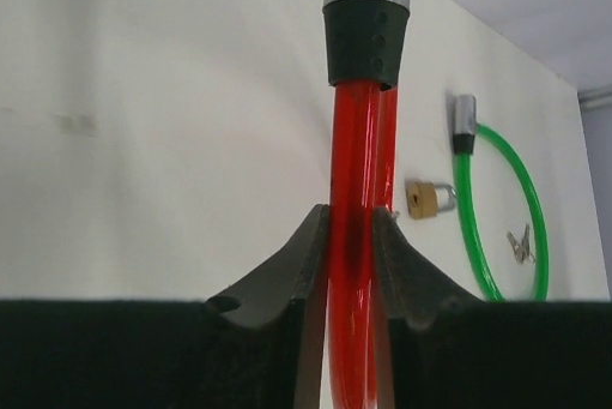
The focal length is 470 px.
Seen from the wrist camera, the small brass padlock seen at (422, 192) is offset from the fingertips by 5.4 cm to the right.
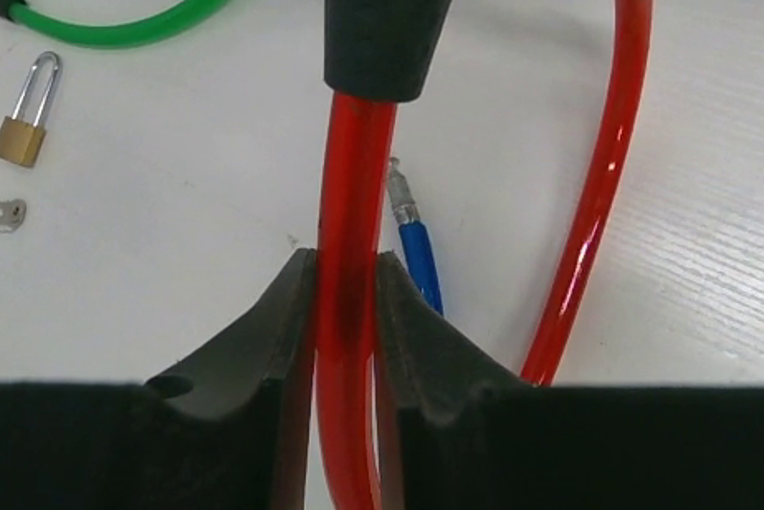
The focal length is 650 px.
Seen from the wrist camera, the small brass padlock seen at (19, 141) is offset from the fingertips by 20.5 cm to the left.
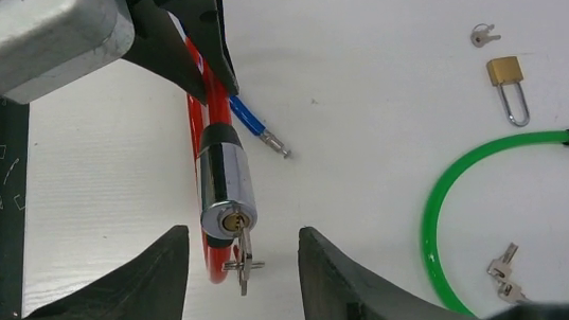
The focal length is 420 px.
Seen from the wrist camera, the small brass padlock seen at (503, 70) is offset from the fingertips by 26.2 cm to the right.
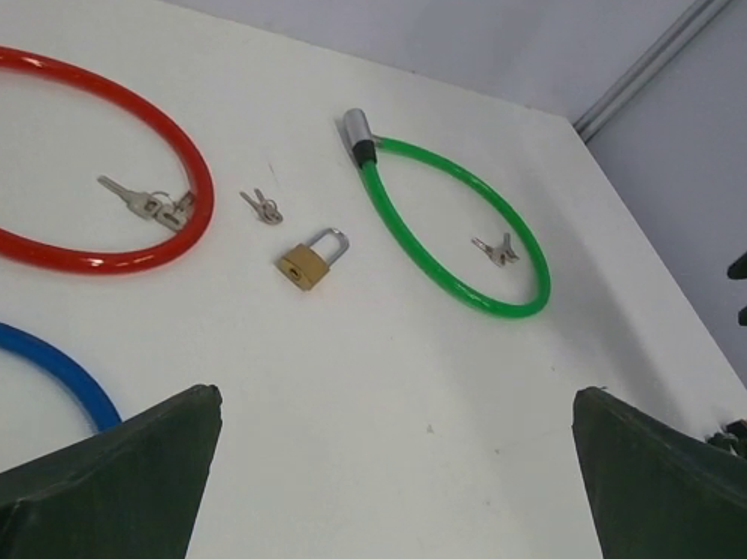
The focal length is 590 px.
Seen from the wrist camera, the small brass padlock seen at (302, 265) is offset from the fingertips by 7.1 cm to the left.
